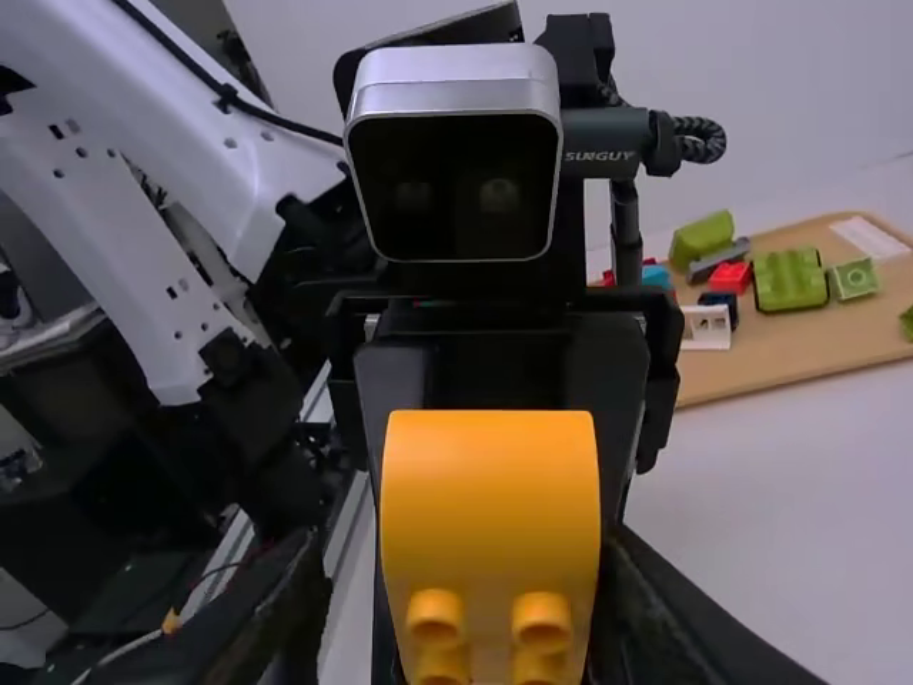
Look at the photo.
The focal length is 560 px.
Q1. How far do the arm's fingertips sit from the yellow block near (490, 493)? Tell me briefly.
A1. Around 2.2 cm, I'd say.

